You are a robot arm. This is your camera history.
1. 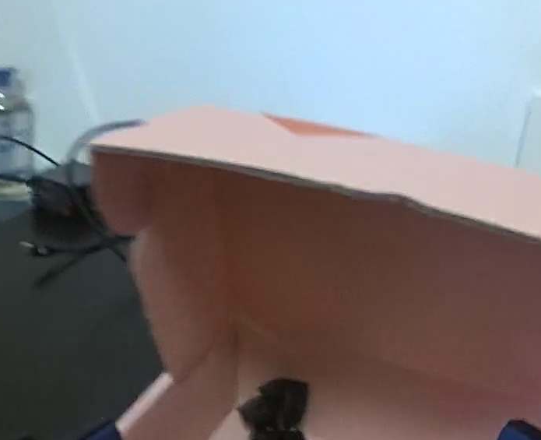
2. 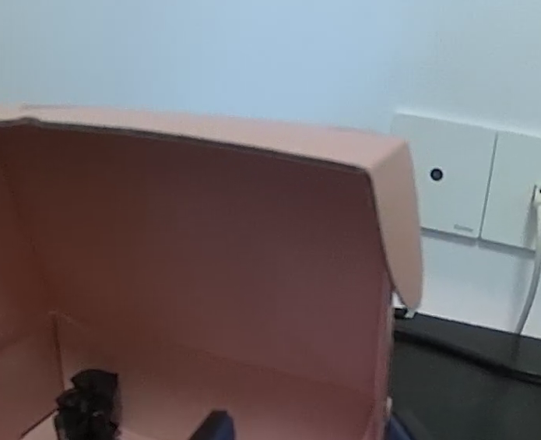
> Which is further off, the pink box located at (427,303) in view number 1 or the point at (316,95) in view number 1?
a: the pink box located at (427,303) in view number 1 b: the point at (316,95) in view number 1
b
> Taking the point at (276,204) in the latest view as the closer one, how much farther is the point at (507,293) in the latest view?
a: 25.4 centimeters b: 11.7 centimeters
a
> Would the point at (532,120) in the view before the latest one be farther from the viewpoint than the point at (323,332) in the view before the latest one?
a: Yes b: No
a
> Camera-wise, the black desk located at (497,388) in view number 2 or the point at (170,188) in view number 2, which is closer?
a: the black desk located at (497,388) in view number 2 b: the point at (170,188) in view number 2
b
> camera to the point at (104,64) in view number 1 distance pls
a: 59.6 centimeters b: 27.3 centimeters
a
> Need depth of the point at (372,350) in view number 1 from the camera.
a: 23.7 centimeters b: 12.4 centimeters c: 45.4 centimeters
a
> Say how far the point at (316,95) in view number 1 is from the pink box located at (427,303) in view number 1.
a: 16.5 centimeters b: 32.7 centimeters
b
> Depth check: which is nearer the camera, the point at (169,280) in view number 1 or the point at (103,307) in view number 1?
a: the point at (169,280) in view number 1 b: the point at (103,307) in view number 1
a
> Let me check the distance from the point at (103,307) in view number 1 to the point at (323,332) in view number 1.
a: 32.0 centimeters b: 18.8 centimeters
b
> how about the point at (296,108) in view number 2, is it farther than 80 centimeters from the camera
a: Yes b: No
b
